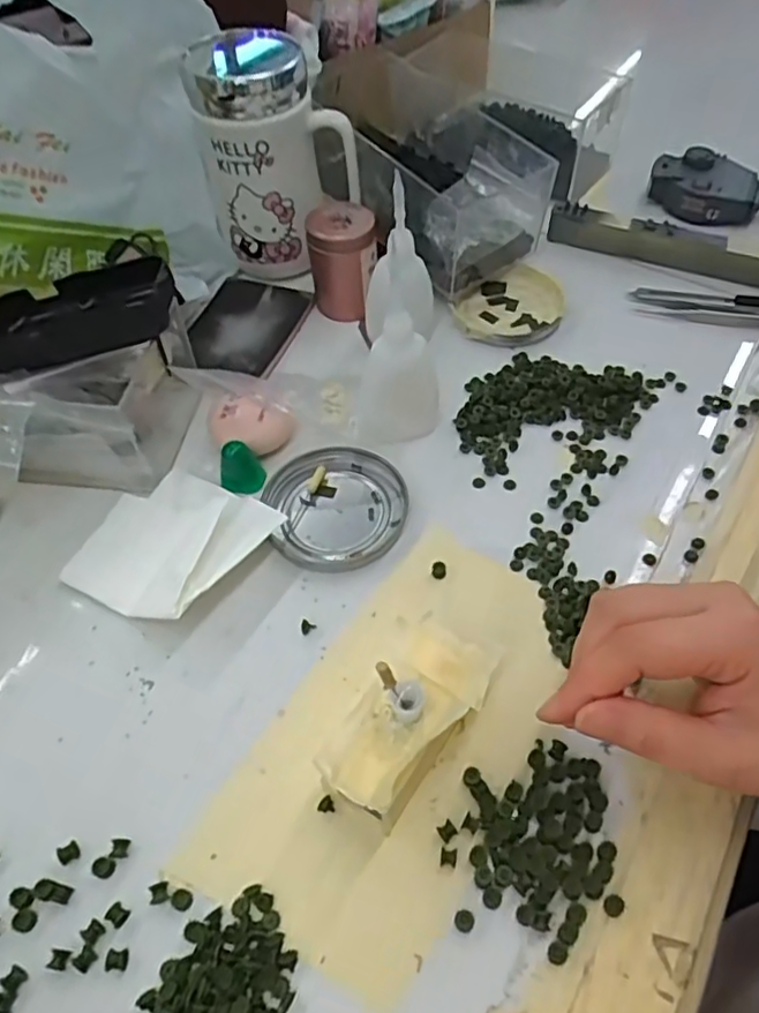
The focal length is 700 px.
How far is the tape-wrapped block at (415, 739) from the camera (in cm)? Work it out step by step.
Edge pixels: (461, 640), (336, 810)
True size ≈ 9.0 cm
Apparent size = sqrt((461 - 336)^2 + (810 - 640)^2) = 211 px
Depth = focal length * true size / apparent size = 700 * 9.0 / 211 = 29.9 cm
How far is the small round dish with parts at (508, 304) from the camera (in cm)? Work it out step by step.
Edge pixels: (452, 305), (564, 304)
True size ≈ 7.9 cm
Apparent size = sqrt((564 - 452)^2 + (305 - 304)^2) = 112 px
Depth = focal length * true size / apparent size = 700 * 7.9 / 112 = 49.4 cm
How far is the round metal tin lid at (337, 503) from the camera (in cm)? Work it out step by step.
Edge pixels: (259, 500), (409, 500)
True size ≈ 8.3 cm
Apparent size = 409 - 259 = 150 px
Depth = focal length * true size / apparent size = 700 * 8.3 / 150 = 38.7 cm
